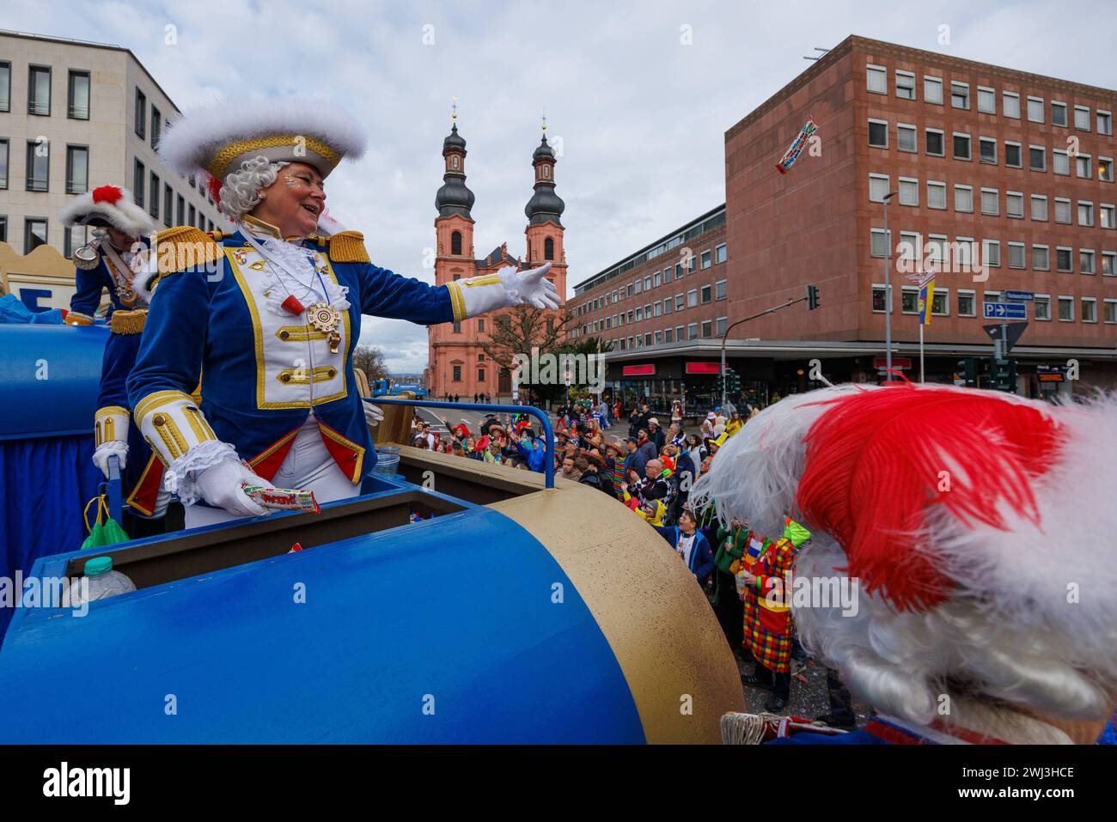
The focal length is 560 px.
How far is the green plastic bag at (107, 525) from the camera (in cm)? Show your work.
Endpoints: (102, 493), (102, 547)
Real size ≈ 15.7 cm
Apparent size = 547 - 493 = 54 px
Distance = focal length × real size / apparent size = 560 × 15.7 / 54 = 162.8 cm
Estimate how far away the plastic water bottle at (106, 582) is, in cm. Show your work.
Endpoints: (78, 597), (134, 583)
Real size ≈ 13.1 cm
Apparent size = √((134 - 78)² + (597 - 583)²) = 58 px
Distance = focal length × real size / apparent size = 560 × 13.1 / 58 = 126.5 cm
